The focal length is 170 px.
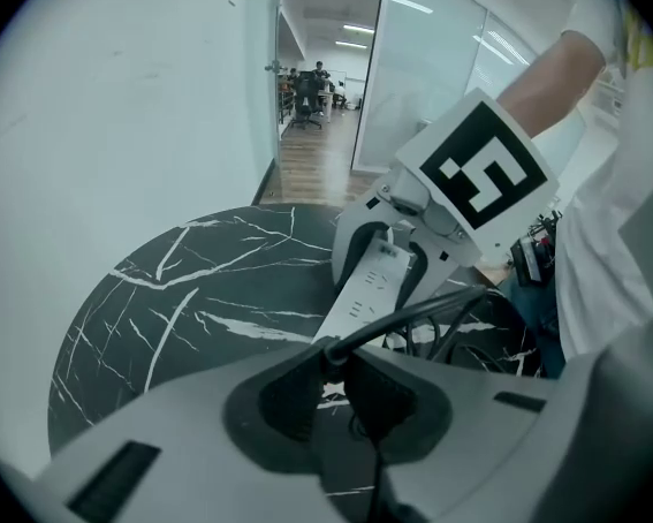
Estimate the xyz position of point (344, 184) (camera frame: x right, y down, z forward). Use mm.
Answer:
(194, -817, 1756)

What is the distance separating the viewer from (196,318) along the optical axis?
15.8 centimetres

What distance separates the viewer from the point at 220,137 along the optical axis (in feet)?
2.223

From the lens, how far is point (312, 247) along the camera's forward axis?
233 mm

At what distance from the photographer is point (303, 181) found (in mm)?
1715

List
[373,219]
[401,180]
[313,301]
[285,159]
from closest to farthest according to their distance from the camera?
1. [401,180]
2. [373,219]
3. [313,301]
4. [285,159]

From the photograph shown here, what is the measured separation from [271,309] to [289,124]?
3936 mm

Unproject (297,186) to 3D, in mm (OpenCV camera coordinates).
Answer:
(-290, -757, 1652)

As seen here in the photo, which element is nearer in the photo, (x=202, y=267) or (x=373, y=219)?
(x=373, y=219)

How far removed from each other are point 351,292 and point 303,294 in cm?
5.7

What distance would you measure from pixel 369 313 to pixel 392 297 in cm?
3.2

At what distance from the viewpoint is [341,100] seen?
321.4 centimetres

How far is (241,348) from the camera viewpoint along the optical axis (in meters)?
0.148

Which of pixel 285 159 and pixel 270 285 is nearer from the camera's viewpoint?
pixel 270 285

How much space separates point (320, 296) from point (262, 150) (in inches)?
65.10

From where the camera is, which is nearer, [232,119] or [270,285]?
[270,285]

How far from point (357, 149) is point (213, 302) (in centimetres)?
216.6

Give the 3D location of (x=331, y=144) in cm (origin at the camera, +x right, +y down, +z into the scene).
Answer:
(6.8, -188.3, 249.0)

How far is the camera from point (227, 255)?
0.212 m

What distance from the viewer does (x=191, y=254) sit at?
0.678 ft

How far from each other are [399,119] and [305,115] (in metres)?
2.385

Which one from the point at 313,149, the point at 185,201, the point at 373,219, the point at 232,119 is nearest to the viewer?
the point at 373,219

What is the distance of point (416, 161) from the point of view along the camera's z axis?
85 millimetres
